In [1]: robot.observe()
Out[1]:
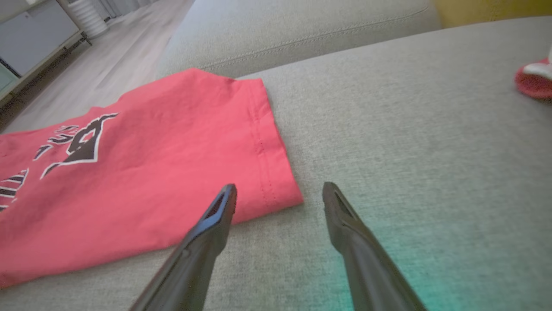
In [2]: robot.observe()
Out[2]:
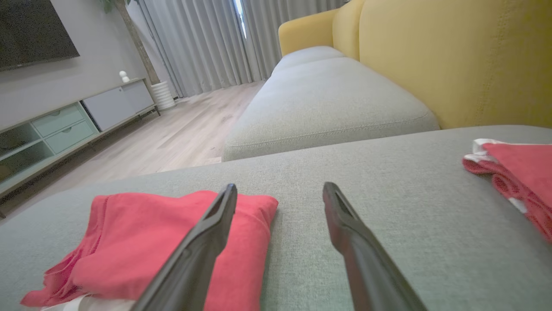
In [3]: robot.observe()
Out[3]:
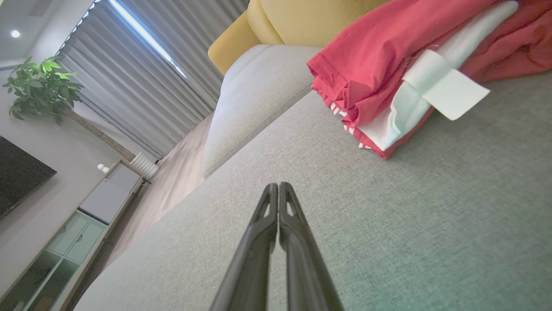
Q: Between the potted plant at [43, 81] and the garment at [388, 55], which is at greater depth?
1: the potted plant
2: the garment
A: 1
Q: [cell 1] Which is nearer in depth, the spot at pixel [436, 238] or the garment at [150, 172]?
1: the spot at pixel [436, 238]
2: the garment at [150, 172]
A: 1
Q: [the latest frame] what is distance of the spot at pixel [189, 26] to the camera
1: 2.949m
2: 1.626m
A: 1
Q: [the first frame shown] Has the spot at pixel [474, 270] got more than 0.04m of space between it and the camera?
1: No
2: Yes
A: 2
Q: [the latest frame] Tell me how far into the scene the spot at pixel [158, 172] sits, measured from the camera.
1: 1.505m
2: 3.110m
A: 2
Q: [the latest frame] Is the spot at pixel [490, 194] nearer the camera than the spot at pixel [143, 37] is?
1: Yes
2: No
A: 1
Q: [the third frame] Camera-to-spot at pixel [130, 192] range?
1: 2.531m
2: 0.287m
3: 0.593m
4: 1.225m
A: 1
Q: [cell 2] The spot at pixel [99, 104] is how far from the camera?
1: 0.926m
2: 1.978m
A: 2
